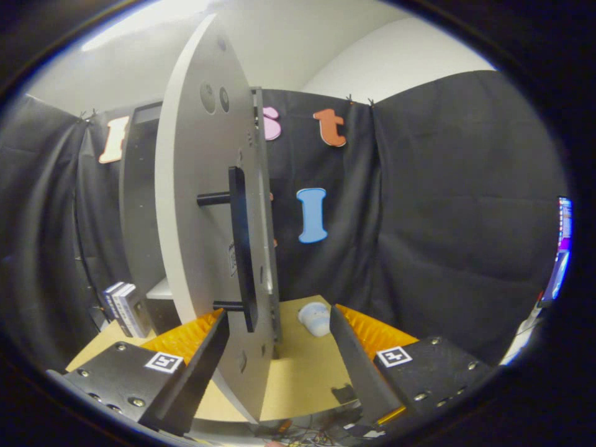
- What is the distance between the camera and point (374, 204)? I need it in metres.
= 1.174
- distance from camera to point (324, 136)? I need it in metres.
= 1.045
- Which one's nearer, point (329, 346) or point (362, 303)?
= point (329, 346)
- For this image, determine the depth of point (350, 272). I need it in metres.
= 1.172
